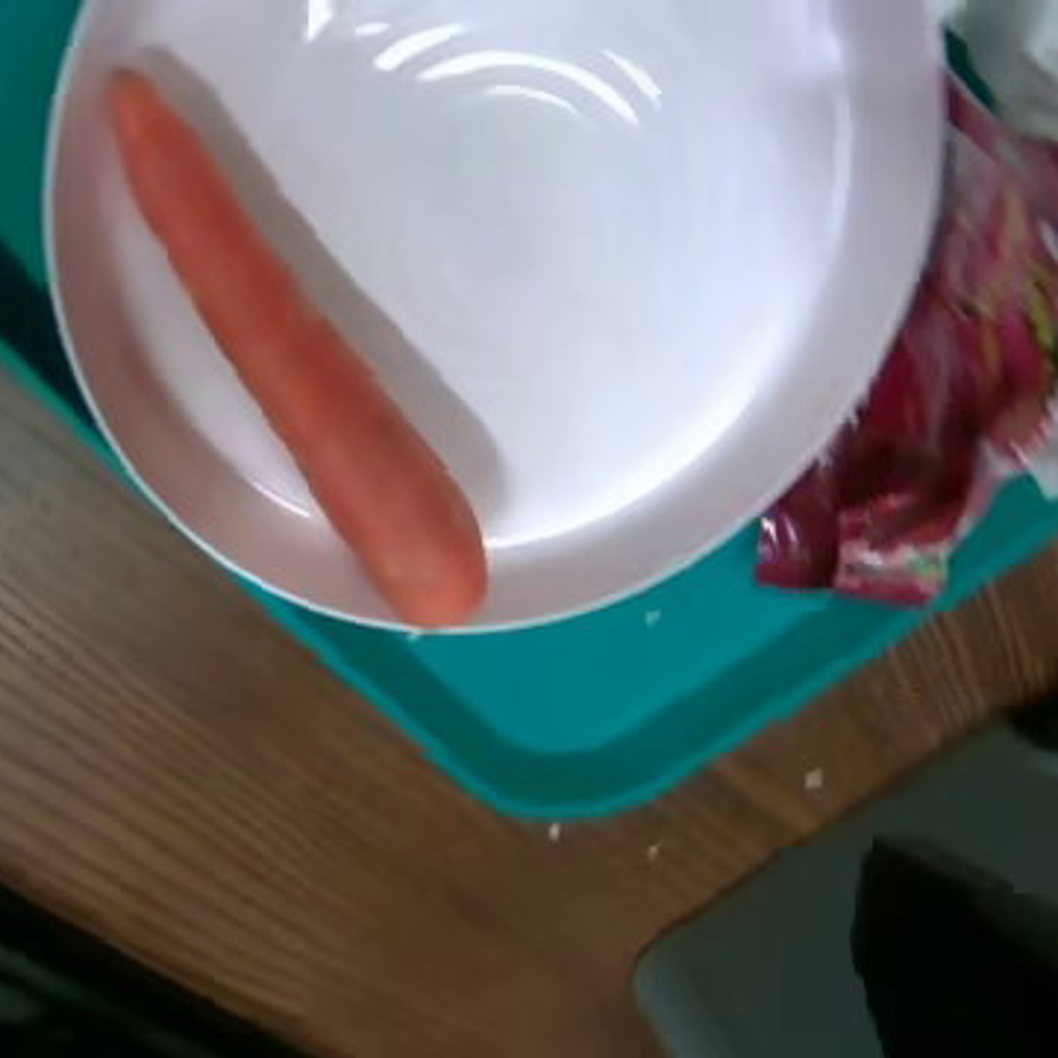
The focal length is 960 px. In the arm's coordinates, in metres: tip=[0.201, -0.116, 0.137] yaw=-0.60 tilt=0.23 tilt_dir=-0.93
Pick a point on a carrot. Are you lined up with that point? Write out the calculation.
Carrot: pixel (392, 501)
Spot straight below the gripper: (278, 405)
Offset right in the picture ≈ 0.022 m
Offset up in the picture ≈ -0.021 m
Picture right, in the arm's axes = (cos(yaw), sin(yaw)) = (cos(-0.60), sin(-0.60)) = (0.825, -0.565)
Picture up, in the arm's axes = (-sin(yaw), cos(yaw)) = (0.565, 0.825)
Move = offset right × picture right + offset up × picture up = 0.022 × (0.825, -0.565) + (-0.021) × (0.565, 0.825) = (0.006, -0.030) m
Target = tip + move = (0.201, -0.116) + (0.006, -0.030) = (0.207, -0.146) m
Distance to move = √(0.006² + (-0.030)²) = 0.031 m
Lined up (within 0.02 m)? 0.031 ≥ 0.02, so no
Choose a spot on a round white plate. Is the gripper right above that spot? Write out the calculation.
Round white plate: pixel (589, 192)
Spot straight below the gripper: (278, 405)
Offset right in the picture ≈ 0.072 m
Offset up in the picture ≈ 0.036 m
Picture right, in the arm's axes = (cos(yaw), sin(yaw)) = (cos(-0.60), sin(-0.60)) = (0.825, -0.565)
Picture up, in the arm's axes = (-sin(yaw), cos(yaw)) = (0.565, 0.825)
Move = offset right × picture right + offset up × picture up = 0.072 × (0.825, -0.565) + 0.036 × (0.565, 0.825) = (0.080, -0.011) m
Target = tip + move = (0.201, -0.116) + (0.080, -0.011) = (0.281, -0.127) m
Distance to move = √(0.080² + (-0.011)²) = 0.081 m
Lined up (within 0.02 m)? 0.081 ≥ 0.02, so no
